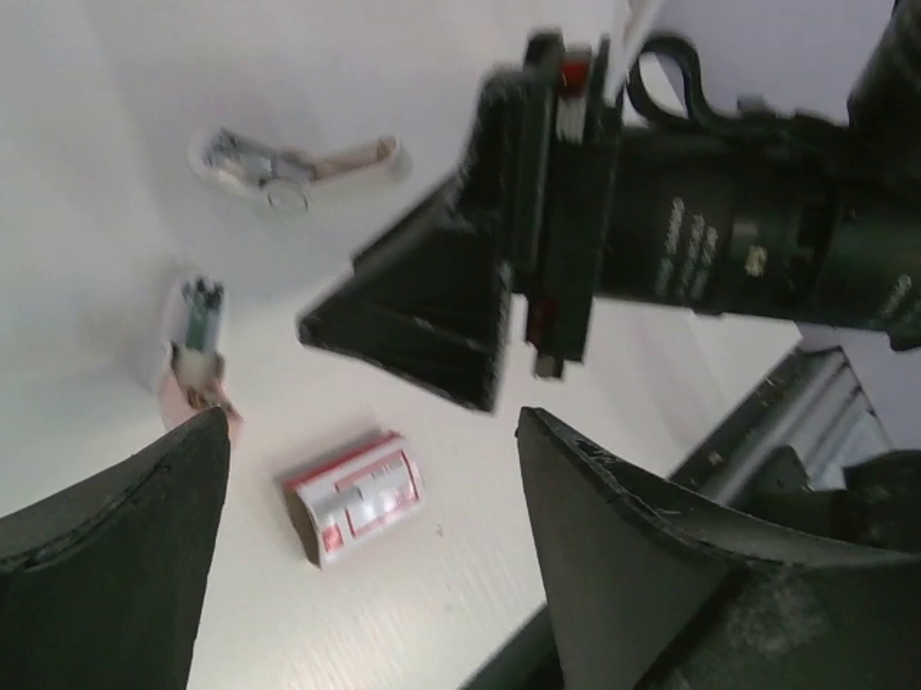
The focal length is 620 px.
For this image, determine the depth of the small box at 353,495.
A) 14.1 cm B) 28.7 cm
B
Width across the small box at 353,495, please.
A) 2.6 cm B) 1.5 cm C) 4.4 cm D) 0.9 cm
C
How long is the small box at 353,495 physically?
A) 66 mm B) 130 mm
A
